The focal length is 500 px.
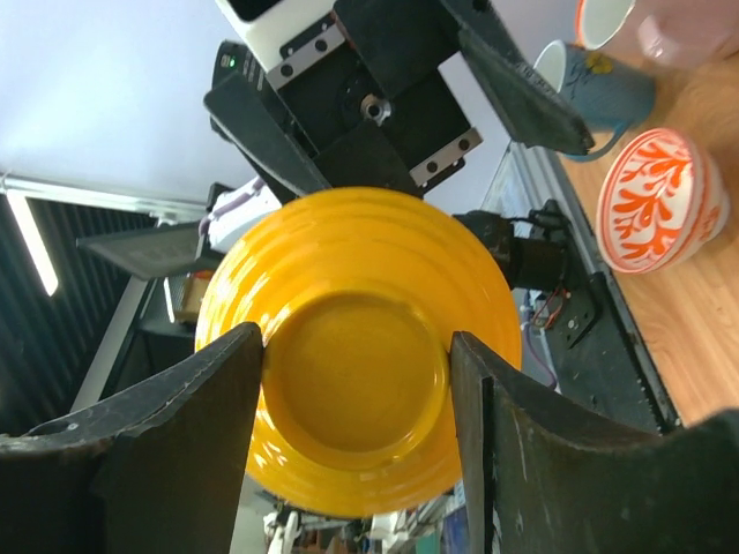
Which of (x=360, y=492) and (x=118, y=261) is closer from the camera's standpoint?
(x=360, y=492)

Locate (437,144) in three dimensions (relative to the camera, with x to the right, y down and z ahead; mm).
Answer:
(35, -68, 256)

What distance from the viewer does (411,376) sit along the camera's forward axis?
0.494ft

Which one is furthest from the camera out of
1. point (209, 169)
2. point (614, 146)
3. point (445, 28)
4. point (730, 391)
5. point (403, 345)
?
point (209, 169)

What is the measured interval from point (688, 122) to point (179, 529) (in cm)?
49.2

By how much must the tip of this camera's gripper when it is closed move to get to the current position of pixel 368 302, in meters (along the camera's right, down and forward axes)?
(0.004, -0.009, 0.003)

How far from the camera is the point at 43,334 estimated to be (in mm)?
4026

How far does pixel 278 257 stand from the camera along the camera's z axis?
16.8cm

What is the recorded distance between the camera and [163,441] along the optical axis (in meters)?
0.078

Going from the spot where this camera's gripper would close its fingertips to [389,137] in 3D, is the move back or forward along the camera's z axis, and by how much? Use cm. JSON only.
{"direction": "forward", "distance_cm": 9.8}

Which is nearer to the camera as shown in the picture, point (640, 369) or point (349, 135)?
point (349, 135)

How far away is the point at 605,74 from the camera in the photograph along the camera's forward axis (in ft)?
1.478

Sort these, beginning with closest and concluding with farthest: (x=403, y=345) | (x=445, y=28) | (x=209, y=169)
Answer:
(x=403, y=345) < (x=445, y=28) < (x=209, y=169)

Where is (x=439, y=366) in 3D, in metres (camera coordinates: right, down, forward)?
(0.021, 0.027, 0.150)

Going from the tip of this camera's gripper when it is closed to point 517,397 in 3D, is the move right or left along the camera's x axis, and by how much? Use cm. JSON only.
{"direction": "right", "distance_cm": 3.0}

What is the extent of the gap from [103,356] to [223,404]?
5497mm

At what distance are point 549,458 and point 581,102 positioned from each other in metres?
0.467

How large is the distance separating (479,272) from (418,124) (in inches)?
4.21

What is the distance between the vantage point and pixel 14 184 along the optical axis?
89.4cm

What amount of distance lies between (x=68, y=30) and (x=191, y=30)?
6.72 inches

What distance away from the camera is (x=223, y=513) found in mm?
108

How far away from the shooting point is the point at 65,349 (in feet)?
14.303

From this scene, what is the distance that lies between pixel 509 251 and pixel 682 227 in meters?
0.225

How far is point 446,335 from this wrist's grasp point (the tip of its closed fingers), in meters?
0.029

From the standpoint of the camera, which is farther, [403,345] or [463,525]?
[463,525]

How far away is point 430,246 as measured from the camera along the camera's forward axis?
17.1 cm

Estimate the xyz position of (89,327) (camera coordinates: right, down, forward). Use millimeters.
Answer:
(-2603, 467, 4621)
